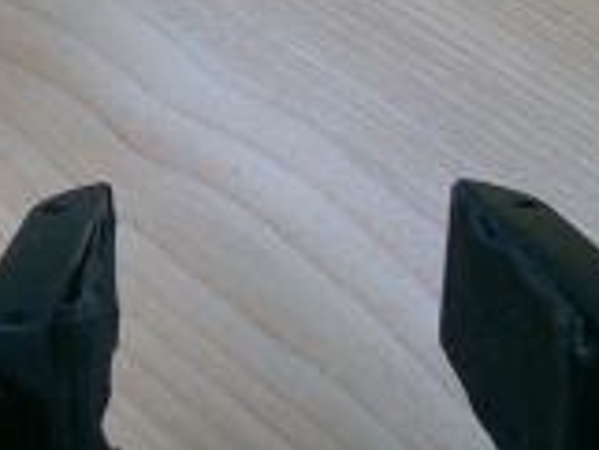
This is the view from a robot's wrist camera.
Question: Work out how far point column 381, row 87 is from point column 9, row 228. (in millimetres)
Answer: It's about 94 millimetres.

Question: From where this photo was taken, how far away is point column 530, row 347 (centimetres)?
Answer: Close to 8 centimetres.

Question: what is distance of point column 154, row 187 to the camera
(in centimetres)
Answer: Somewhere near 19 centimetres.

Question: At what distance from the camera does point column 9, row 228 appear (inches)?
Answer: Approximately 7 inches.

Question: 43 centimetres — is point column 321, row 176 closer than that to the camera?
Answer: yes

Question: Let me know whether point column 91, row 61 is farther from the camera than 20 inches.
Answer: no

